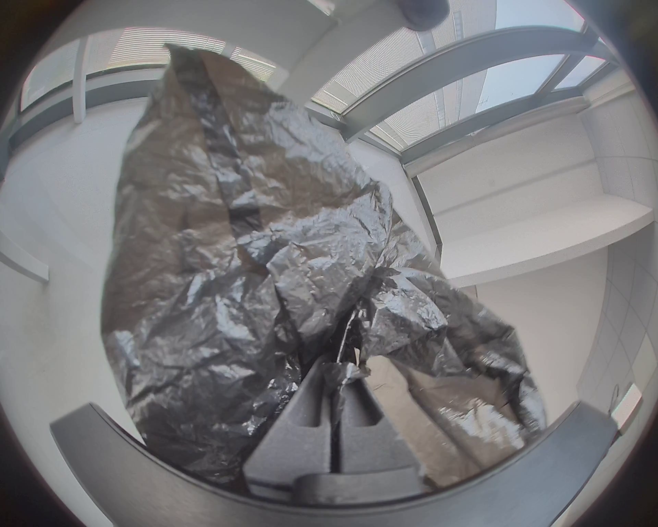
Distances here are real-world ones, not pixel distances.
The straight-line distance between the point at <435, 198> and the point at <340, 114> is one hundred eighty-nine centimetres.
The camera is separated from the point at <411, 158> by one hundred eighty-one centimetres.
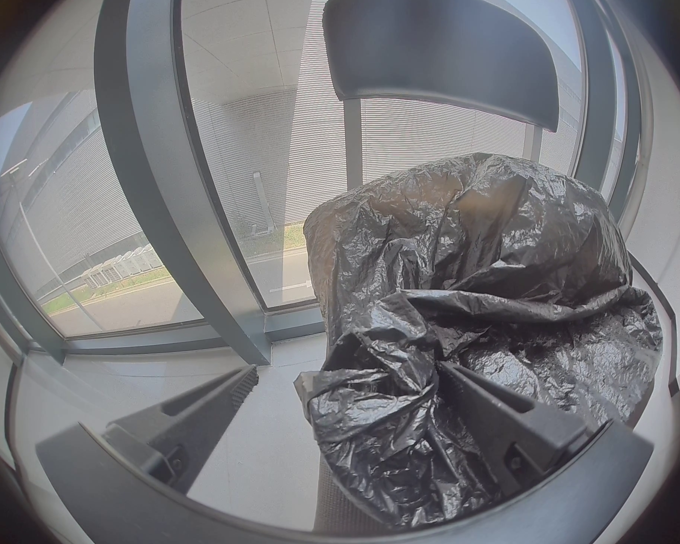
The straight-line distance between the point at <224, 208> and the point at <195, 383> is fifty-eight centimetres.
The camera is separated from the point at <242, 223> by forty centimetres.
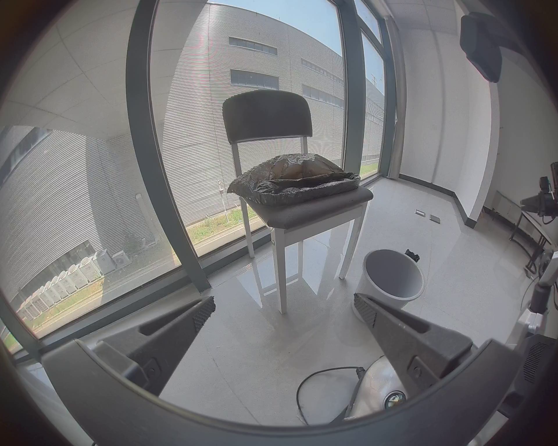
The straight-line distance between the point at <268, 97> and the point at <385, 144> is two hundred forty centimetres.
The camera is separated from the point at <385, 144> by one hundred ninety-two centimetres.
